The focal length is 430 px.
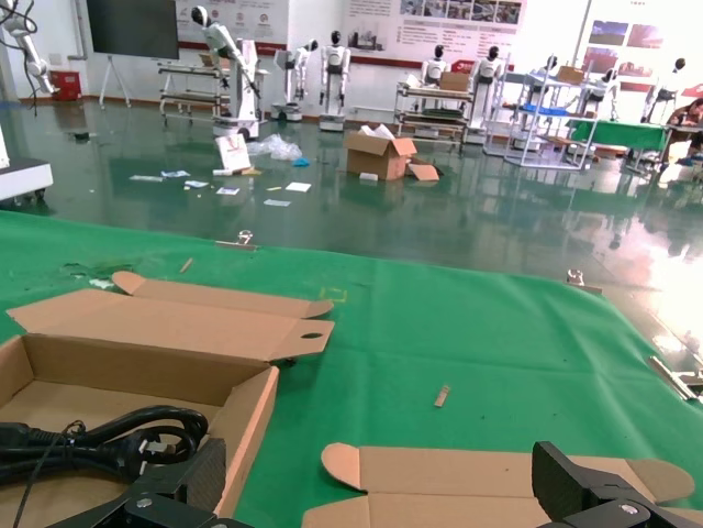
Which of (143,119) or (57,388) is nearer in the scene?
(57,388)

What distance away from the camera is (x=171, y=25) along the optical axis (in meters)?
5.57

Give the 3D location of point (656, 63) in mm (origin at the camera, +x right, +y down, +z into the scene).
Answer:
(3522, -2370, 4953)

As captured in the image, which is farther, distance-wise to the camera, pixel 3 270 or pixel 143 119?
pixel 143 119

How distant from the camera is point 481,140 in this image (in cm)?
559.5

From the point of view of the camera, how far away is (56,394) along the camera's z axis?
0.40m

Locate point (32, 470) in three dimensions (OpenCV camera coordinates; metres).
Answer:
(-0.233, 0.147, 0.309)

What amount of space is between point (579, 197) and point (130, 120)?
5.39 meters

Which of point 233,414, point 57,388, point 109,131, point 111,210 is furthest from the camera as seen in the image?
point 109,131

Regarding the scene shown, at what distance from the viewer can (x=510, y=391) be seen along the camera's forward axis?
46.2cm

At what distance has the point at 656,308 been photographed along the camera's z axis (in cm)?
237.4

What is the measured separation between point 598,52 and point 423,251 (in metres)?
4.09

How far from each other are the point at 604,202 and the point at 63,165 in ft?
16.29

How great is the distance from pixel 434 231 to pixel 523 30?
11.899 ft

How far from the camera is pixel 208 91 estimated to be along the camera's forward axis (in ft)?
19.30

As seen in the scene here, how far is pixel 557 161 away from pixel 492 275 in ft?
16.97

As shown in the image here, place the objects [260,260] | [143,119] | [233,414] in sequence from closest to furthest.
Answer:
[233,414], [260,260], [143,119]

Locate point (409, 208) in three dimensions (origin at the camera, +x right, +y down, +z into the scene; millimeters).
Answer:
(453, -479, 3532)

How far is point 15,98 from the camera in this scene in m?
5.30

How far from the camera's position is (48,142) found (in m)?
4.31

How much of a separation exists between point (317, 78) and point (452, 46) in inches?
70.50

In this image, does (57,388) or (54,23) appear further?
(54,23)

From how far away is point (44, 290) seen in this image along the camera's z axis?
562 millimetres
